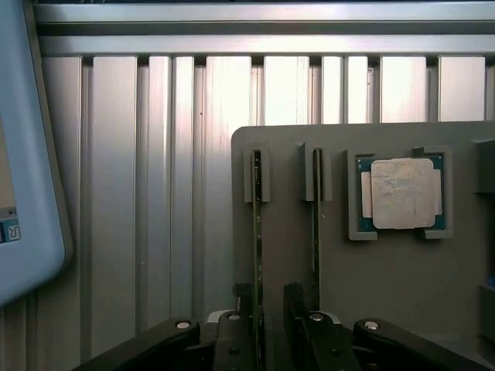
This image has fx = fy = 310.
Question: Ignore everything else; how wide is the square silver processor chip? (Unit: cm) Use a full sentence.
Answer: The square silver processor chip has a width of 4.1 cm.

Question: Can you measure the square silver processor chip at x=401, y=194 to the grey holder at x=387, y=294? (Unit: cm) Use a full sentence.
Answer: From the square silver processor chip to the grey holder it is 6.7 cm.

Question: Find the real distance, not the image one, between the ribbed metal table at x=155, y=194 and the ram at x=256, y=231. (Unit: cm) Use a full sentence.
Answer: From the ribbed metal table to the ram it is 7.9 cm.

